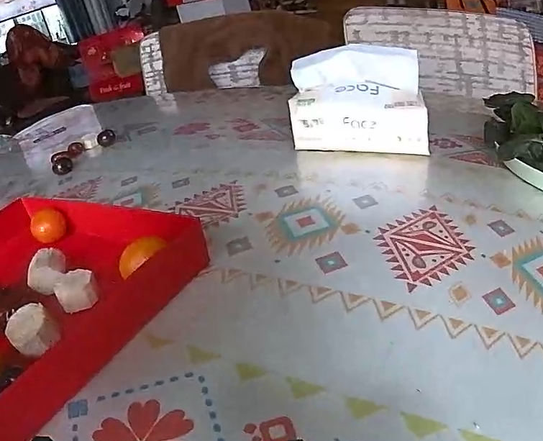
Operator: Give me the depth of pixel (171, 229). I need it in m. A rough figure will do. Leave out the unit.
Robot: 0.30
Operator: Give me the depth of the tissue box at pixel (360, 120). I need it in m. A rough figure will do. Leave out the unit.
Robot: 0.42
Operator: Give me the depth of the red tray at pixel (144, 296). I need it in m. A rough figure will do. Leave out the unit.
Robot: 0.25
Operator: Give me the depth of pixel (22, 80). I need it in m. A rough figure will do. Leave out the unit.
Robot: 3.13
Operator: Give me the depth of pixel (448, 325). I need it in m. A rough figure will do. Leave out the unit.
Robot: 0.23
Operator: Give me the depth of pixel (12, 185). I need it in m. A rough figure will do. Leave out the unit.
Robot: 0.55
